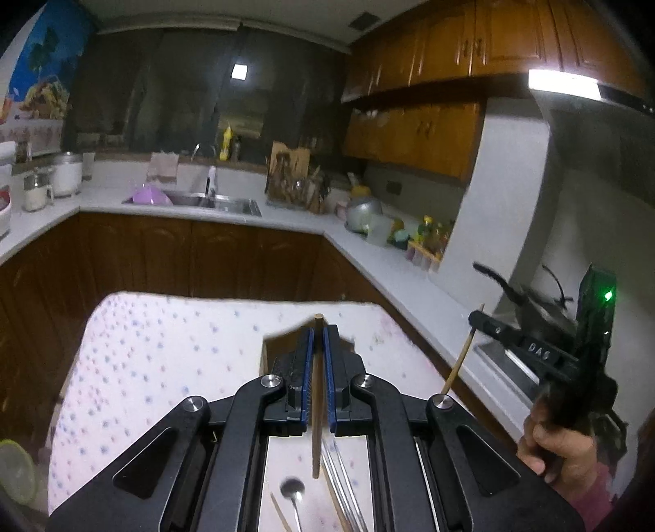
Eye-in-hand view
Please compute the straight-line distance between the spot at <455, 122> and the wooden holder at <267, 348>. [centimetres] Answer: Going straight from the spot at <455, 122> to the wooden holder at <267, 348> covers 113.0 cm.
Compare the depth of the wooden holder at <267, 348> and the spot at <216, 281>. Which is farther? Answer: Between the spot at <216, 281> and the wooden holder at <267, 348>, the one that lies farther from the camera is the spot at <216, 281>.
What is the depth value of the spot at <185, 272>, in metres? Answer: Relative to the camera, the spot at <185, 272> sits at a depth of 1.251 m.
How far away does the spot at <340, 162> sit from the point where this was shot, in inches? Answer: The depth of the spot at <340, 162> is 76.1 in.
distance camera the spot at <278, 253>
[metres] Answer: The depth of the spot at <278, 253> is 1.380 m.
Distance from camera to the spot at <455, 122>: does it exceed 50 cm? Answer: yes
